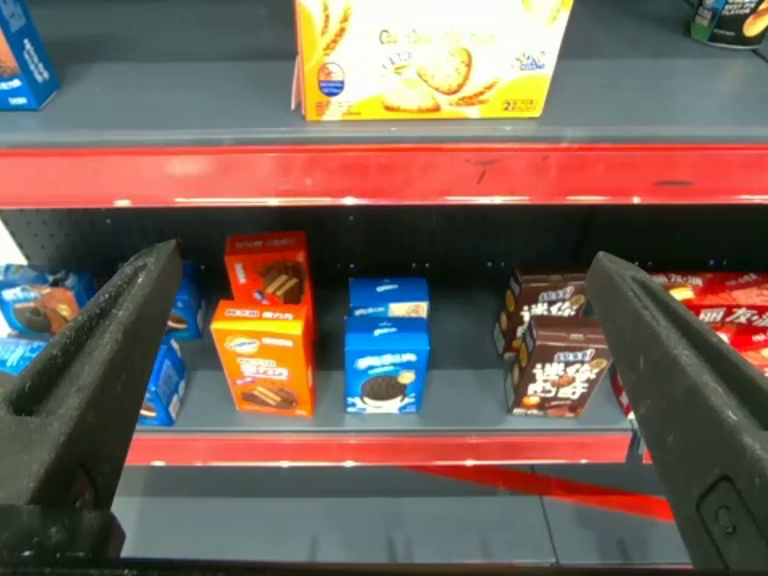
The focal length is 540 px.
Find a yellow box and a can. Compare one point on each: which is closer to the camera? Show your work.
Yellow box: at (404, 58), depth ≈ 34.4 cm
Can: at (746, 26), depth ≈ 44.9 cm
Depths: 34.4 < 44.9
Closer: yellow box
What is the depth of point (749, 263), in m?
0.832
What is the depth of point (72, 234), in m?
0.792
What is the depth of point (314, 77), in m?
0.353
